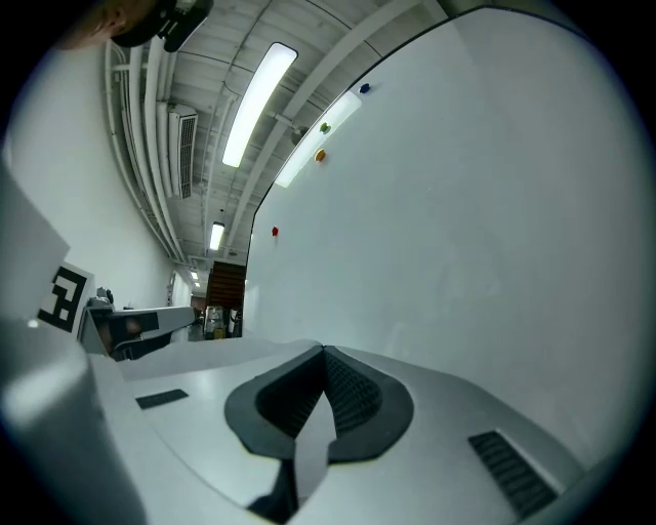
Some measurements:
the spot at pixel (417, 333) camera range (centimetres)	11.0
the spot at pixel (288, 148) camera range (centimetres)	152.4
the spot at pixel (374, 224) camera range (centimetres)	16.6
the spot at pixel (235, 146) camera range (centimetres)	113.2
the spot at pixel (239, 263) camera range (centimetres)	400.5
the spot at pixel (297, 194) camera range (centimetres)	35.9
